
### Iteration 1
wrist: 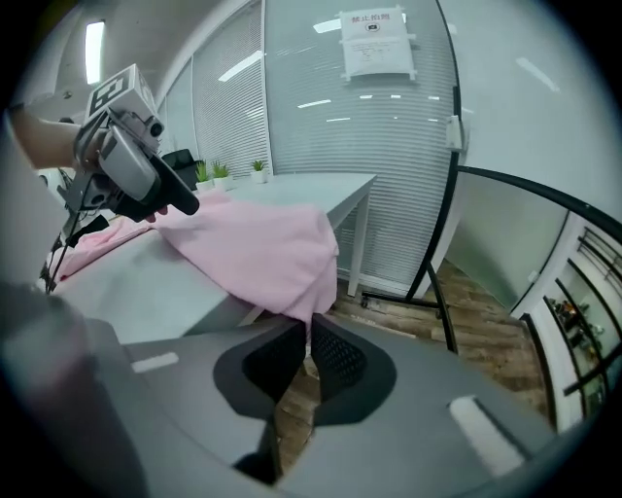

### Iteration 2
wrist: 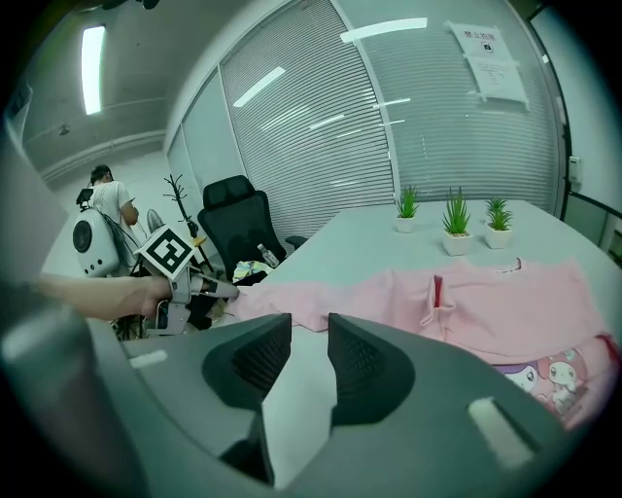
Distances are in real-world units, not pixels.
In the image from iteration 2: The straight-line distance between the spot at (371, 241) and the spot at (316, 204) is 65.3 centimetres.
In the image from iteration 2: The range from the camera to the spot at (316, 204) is 97.9 centimetres.
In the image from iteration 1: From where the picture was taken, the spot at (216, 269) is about 10.8 centimetres away.
